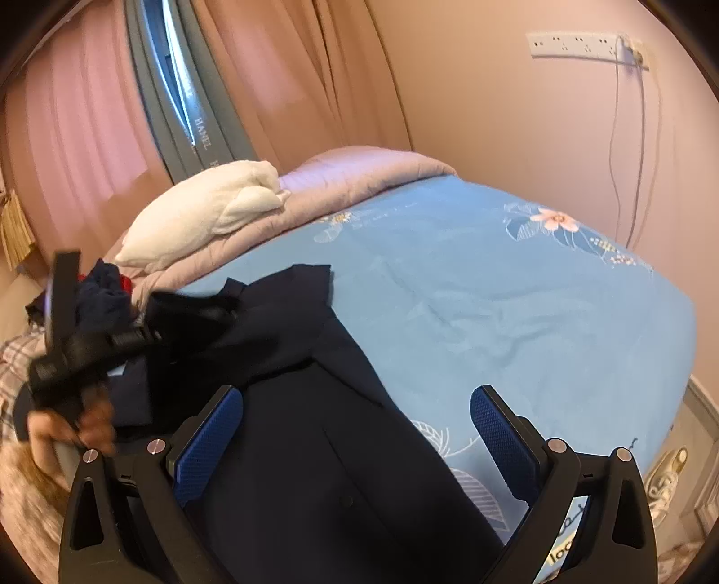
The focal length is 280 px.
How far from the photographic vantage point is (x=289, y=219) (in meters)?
0.673

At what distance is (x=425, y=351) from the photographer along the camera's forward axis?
28.4 cm

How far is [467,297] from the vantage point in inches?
12.93

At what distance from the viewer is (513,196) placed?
0.512m

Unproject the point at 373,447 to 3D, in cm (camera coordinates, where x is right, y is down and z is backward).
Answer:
(1.3, 11.9, -21.5)

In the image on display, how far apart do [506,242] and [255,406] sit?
1.411 ft

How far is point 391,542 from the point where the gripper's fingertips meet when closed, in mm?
138

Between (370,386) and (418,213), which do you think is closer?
(370,386)

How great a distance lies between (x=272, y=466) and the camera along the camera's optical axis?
221mm

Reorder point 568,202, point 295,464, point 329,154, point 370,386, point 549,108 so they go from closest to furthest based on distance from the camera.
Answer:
point 295,464 < point 370,386 < point 549,108 < point 568,202 < point 329,154

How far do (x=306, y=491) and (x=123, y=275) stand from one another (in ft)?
2.790

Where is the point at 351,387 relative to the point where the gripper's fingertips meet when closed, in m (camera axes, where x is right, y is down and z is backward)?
(-0.009, 0.043, -0.142)

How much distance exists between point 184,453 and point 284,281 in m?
0.411

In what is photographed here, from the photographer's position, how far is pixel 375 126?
4.044 feet

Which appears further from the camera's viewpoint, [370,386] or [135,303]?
[135,303]

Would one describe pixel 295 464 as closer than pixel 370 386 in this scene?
Yes

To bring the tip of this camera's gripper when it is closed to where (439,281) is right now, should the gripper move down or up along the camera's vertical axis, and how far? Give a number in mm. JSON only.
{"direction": "up", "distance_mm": 73}

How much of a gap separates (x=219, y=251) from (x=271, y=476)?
597 millimetres

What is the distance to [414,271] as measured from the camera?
40.3cm

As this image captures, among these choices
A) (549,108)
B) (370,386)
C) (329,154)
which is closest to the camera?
(370,386)

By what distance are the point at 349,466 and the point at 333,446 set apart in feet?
0.086

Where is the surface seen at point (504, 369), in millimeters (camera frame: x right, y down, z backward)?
(140, 59, -236)

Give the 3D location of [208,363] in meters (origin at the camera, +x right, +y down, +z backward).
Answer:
(-0.188, 0.069, -0.306)

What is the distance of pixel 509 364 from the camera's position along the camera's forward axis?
0.237 meters

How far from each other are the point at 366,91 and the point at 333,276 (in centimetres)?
124.3

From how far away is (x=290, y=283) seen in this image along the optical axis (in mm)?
448

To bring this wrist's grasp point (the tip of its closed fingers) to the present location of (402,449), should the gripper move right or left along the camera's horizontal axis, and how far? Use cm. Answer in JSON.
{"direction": "right", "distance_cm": 3.5}
